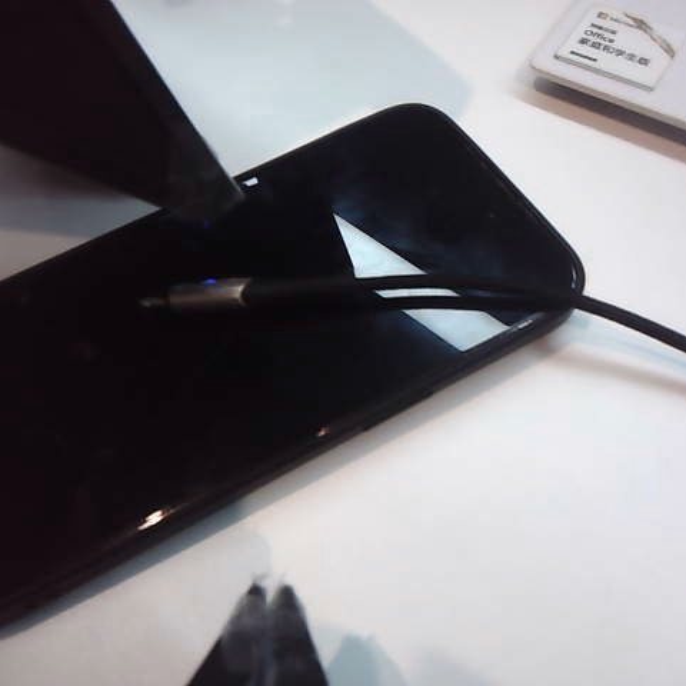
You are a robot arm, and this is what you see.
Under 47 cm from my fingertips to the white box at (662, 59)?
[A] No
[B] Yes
B
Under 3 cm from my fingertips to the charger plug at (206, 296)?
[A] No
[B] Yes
A
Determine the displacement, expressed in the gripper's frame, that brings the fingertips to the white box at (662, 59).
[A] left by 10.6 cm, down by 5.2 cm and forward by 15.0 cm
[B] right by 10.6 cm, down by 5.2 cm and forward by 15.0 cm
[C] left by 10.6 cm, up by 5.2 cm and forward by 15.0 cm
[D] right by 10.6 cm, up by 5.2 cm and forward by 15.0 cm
D
